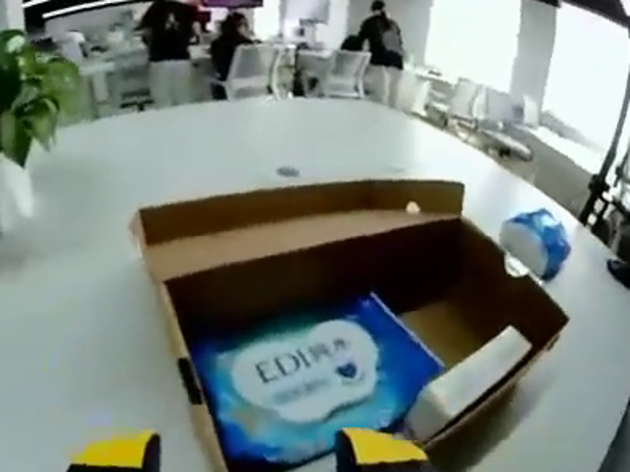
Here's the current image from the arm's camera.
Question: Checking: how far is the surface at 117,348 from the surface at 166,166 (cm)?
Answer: around 38.3 centimetres

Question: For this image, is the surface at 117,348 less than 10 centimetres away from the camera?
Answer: no

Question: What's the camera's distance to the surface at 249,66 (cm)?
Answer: around 243.4 centimetres

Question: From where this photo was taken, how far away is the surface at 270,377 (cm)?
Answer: around 21.1 centimetres

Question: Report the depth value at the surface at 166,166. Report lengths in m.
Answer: around 0.539 metres

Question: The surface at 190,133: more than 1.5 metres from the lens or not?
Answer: no

